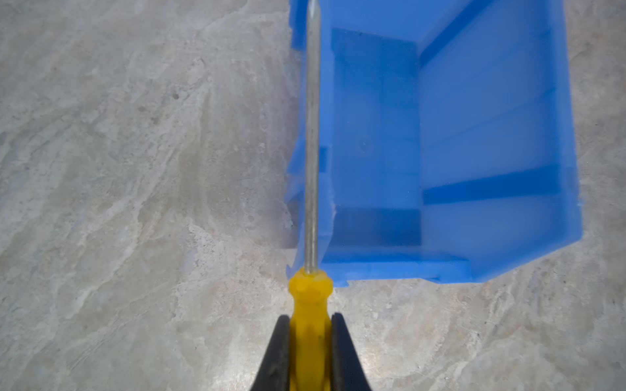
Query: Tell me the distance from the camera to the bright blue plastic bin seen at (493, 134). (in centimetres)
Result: 15.8
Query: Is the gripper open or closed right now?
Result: It is closed on the screwdriver's handle.
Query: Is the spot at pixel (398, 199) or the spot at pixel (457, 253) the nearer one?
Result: spot at pixel (457, 253)
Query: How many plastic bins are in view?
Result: There is one plastic bin.
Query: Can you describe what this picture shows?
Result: A gripper with dark fingers is holding a screwdriver by its yellow handle, with the metal shaft pointing away. An empty blue plastic bin lies beyond it, partly behind the shaft. Both are seen over a grey-beige, stone-patterned surface.
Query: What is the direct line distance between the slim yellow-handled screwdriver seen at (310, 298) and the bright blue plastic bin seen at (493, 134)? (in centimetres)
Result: 16.6
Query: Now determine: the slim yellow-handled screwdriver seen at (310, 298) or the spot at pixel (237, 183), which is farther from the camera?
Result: spot at pixel (237, 183)
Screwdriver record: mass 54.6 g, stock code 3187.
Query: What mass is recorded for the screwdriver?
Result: 54.6 g
